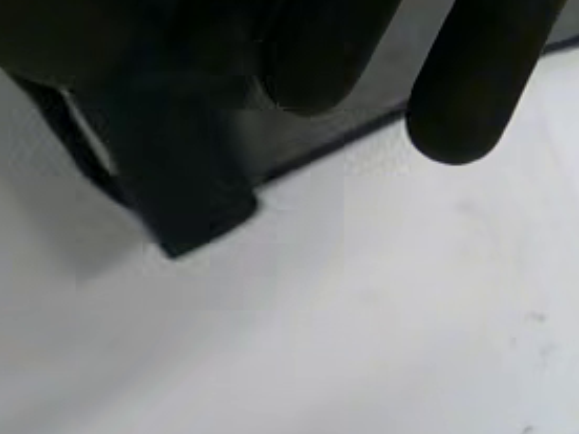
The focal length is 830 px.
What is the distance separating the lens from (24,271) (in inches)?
6.87

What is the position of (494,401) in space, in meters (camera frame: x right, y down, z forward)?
(0.058, 0.053, 0.252)

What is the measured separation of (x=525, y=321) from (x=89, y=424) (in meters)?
0.142

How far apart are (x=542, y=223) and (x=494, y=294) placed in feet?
0.107

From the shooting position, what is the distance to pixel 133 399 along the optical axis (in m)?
0.187

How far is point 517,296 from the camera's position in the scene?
26.2 cm

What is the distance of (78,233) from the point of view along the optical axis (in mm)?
182

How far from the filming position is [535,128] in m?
0.274

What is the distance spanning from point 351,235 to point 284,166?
27mm

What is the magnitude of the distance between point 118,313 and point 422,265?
0.094 metres

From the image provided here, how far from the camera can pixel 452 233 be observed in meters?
0.248

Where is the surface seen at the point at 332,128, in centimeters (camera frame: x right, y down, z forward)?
(1.1, -2.4, 22.6)

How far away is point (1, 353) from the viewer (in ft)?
0.559

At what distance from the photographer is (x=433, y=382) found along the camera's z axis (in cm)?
23.9

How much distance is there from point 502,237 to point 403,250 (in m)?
0.040

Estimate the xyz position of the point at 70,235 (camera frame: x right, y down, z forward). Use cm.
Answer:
(-4.9, 0.4, 18.1)

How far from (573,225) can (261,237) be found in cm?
12.2

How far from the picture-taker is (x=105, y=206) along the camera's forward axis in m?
0.187
